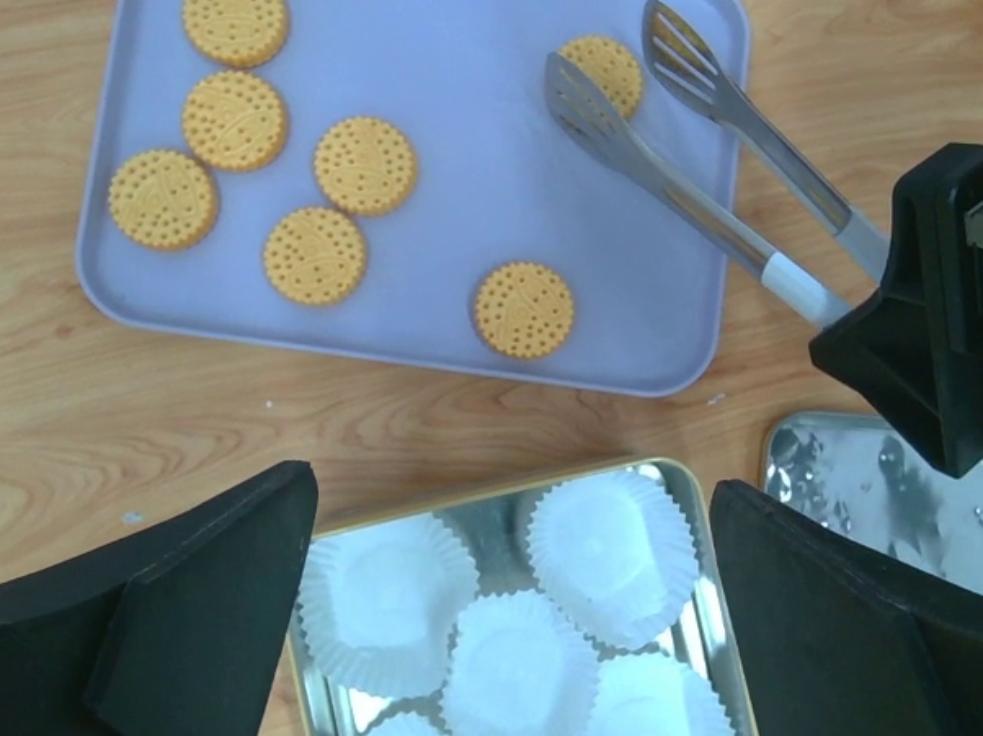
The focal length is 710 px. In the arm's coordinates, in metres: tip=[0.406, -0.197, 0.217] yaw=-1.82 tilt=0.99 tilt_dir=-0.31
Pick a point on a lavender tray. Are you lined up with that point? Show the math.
Lavender tray: pixel (462, 67)
Where the gripper would land if lowered straight down: (483, 482)
Error right in the picture ≈ -0.014 m
Error up in the picture ≈ 0.207 m
Picture right, in the arm's axes = (cos(yaw), sin(yaw)) = (cos(-1.82), sin(-1.82)) = (-0.247, -0.969)
Picture up, in the arm's axes = (-sin(yaw), cos(yaw)) = (0.969, -0.247)
Move = error right * picture right + error up * picture up = -0.014 * (-0.247, -0.969) + 0.207 * (0.969, -0.247) = (0.204, -0.038) m
Goal = tip + move = (0.406, -0.197) + (0.204, -0.038) = (0.610, -0.235) m
Length of the move = sqrt(0.204^2 + (-0.038)^2) = 0.208 m
Lined up (within 0.02 m)? 0.208 >= 0.02, so no
